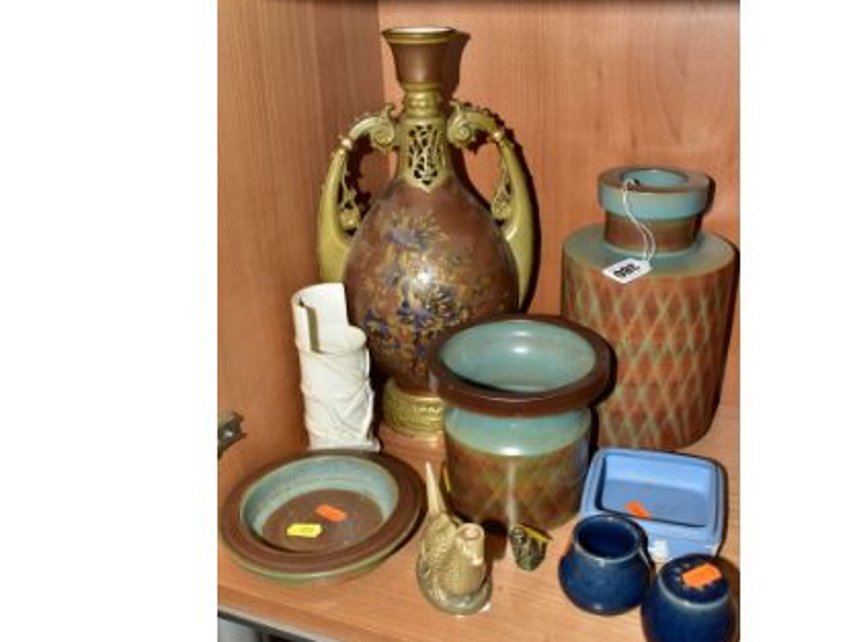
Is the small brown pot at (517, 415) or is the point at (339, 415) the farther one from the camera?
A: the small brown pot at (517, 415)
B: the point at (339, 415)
B

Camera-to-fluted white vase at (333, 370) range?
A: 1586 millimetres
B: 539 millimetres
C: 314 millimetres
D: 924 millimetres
D

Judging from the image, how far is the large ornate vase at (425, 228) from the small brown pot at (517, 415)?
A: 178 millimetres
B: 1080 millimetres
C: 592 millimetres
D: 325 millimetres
A

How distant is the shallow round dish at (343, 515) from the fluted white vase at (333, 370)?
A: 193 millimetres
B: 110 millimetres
B

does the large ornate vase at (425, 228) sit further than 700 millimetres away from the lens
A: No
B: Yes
B

